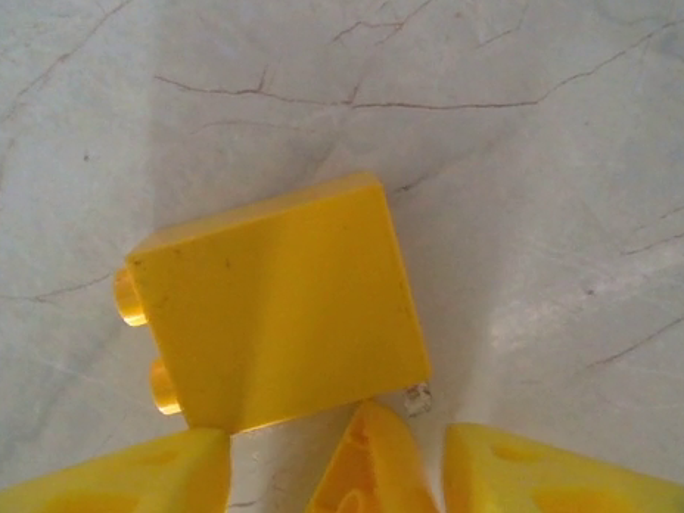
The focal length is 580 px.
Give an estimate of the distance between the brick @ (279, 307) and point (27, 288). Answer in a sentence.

It's about 4.6 cm.

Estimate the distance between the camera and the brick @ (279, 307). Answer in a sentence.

That's 8.4 cm.

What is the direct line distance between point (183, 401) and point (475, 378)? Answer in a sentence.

It's about 5.2 cm.

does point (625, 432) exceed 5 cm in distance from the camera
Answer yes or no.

Yes

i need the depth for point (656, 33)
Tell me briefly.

Maybe 9.3 cm.

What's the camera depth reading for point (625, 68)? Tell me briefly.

Around 9.4 cm.

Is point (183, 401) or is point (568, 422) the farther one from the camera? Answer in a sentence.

Point (568, 422) is more distant.

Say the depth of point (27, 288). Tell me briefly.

Approximately 9.7 cm.

